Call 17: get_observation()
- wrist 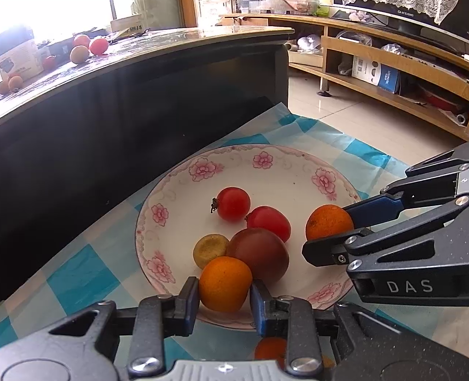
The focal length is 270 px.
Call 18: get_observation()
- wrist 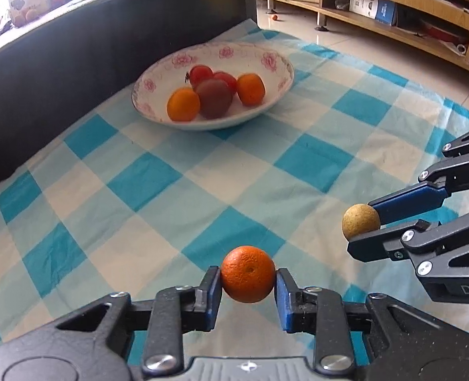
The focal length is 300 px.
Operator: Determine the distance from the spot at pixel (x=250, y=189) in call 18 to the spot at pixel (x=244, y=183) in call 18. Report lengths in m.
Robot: The distance is about 0.009 m.
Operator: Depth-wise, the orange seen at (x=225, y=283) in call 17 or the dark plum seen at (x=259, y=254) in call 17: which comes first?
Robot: The orange is the nearer one.
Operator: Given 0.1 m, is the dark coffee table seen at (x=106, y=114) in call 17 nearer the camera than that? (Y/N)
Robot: N
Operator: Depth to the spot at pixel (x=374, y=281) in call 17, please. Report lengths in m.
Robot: About 0.099 m from the camera.
